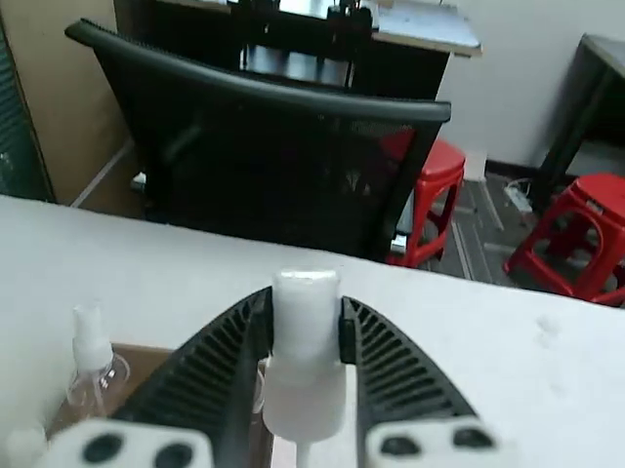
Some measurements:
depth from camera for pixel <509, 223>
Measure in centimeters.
201 centimeters.
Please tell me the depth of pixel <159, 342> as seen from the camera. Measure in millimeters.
447 millimeters.
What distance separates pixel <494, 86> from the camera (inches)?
82 inches.
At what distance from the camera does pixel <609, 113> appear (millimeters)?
2003 millimeters.
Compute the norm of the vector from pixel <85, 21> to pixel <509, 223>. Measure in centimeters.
189 centimeters.
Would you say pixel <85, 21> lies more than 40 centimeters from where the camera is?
Yes.
